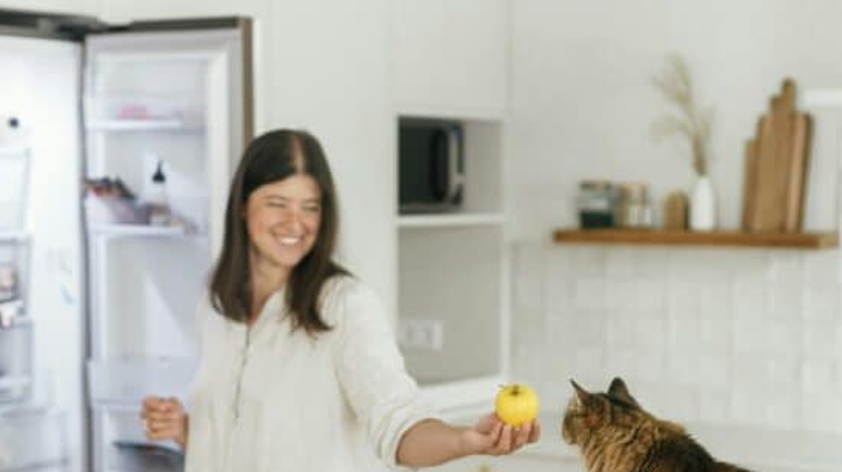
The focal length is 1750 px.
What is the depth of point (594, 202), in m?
4.617
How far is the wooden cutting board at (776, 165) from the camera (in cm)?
432.4
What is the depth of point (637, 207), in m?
4.574
